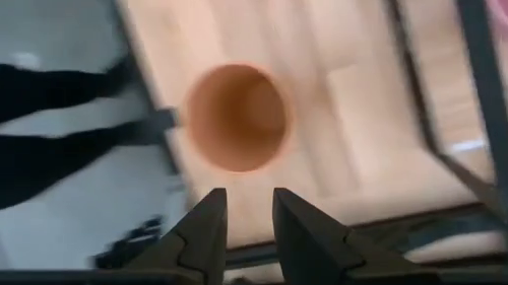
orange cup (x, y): x=237, y=118
